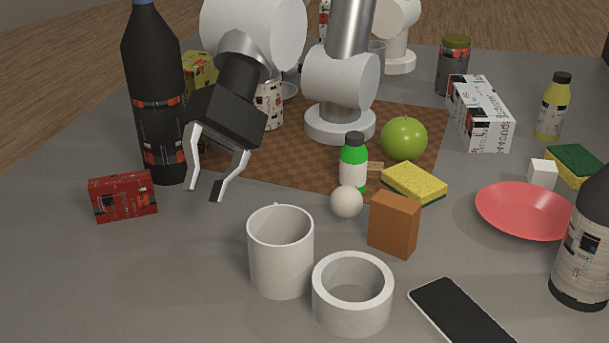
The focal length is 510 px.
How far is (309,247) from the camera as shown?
62.4cm

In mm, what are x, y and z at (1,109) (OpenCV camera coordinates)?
(-1498, -309, 2500)

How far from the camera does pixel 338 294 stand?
0.65m

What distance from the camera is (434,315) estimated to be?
61.3 cm

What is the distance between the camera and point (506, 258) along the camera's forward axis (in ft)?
2.32

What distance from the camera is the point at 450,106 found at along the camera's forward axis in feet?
3.52

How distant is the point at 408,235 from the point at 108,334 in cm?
39.2

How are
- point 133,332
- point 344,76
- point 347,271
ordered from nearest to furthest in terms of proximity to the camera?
1. point 133,332
2. point 347,271
3. point 344,76

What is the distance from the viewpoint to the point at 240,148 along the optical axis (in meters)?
0.69

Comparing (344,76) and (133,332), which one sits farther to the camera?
(344,76)

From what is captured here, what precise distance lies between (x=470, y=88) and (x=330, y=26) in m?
0.32

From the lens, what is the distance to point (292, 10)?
2.290 feet

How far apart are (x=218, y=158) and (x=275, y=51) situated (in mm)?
304

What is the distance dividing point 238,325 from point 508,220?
431mm

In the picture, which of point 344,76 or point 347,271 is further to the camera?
point 344,76

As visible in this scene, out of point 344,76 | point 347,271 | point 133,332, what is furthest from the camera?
point 344,76

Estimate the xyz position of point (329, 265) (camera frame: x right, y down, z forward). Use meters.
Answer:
(0.031, 0.116, 0.635)

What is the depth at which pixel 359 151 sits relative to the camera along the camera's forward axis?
79.2cm

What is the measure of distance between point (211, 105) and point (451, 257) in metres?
0.39

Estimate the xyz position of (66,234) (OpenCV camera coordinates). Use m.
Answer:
(-0.353, 0.094, 0.755)

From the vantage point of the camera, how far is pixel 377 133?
100.5 cm

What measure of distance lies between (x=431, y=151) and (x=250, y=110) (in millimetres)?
414
